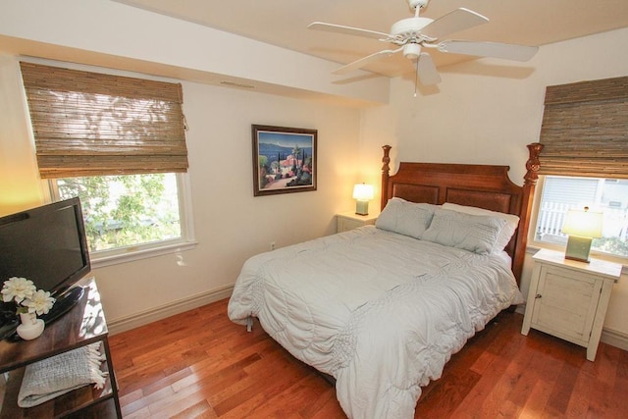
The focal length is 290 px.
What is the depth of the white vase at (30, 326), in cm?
135.1
